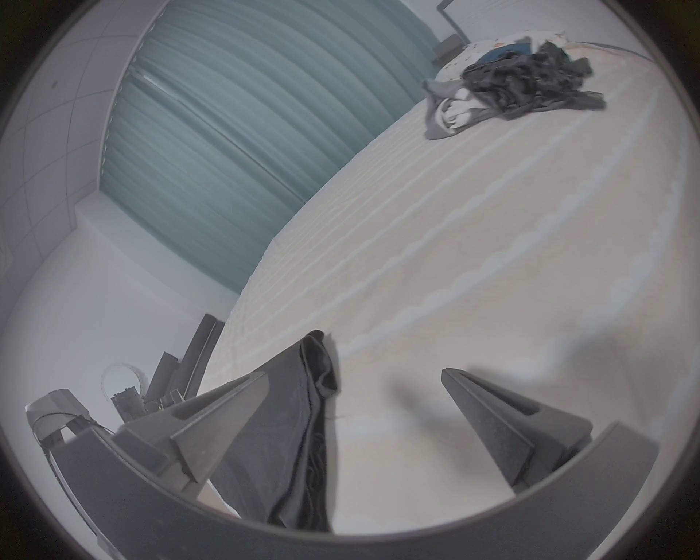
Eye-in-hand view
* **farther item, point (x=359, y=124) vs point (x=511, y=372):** point (x=359, y=124)
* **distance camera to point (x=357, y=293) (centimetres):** 22.9
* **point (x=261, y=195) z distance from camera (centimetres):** 148.6
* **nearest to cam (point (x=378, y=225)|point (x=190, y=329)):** point (x=378, y=225)
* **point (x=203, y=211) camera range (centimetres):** 152.4
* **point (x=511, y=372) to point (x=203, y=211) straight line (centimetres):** 223.8
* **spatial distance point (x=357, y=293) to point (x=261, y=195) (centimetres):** 166.8
